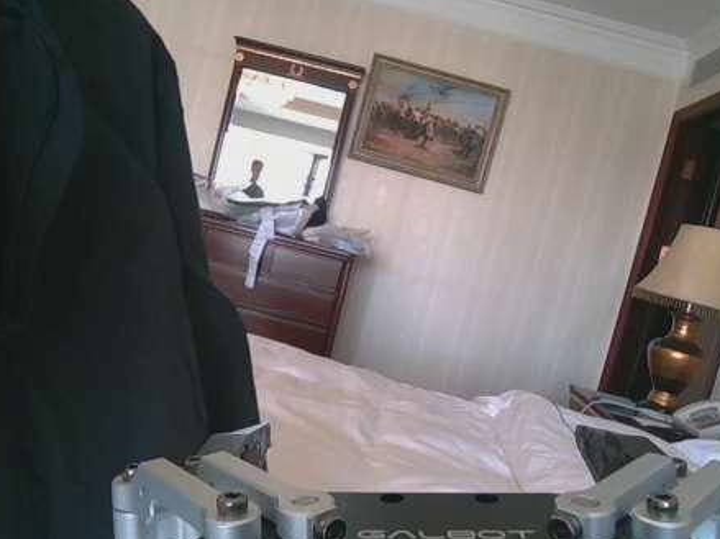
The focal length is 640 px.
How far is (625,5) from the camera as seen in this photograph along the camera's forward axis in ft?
11.192

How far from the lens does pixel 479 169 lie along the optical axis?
3.735m

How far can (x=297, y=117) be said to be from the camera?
12.225 ft

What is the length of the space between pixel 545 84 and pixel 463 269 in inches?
46.32

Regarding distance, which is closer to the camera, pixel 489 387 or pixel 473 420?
pixel 473 420

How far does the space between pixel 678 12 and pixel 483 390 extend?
7.673 feet

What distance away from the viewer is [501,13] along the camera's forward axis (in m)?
3.700

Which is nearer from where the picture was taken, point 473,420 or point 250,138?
point 473,420

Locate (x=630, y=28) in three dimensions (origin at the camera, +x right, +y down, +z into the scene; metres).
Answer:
(1.563, -1.393, 3.652)

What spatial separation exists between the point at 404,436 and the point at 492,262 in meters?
2.614

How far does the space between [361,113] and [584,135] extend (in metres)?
1.306

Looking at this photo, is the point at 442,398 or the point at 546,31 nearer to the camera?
the point at 442,398

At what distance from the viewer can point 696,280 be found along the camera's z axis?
2.287m

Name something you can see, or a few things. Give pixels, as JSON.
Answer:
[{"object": "coat", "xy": [25, 303]}]

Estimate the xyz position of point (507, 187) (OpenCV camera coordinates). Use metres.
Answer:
(0.868, -0.480, 3.742)

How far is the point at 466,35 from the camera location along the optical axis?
3.715 metres

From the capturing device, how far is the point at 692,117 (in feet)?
11.159

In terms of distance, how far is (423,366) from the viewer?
3810 millimetres
